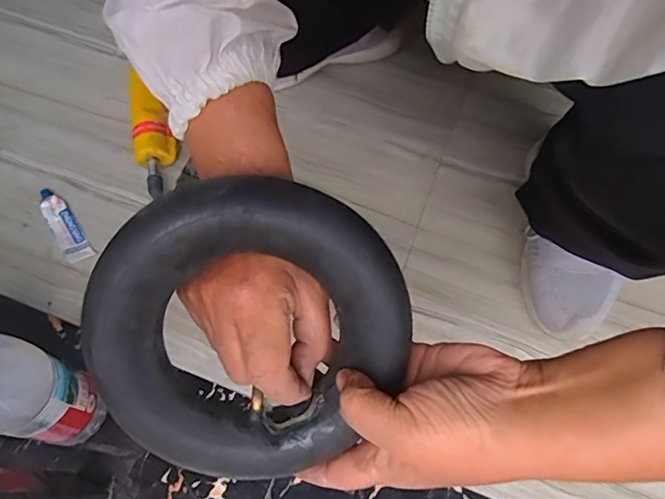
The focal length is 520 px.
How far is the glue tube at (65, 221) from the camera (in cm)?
57.1
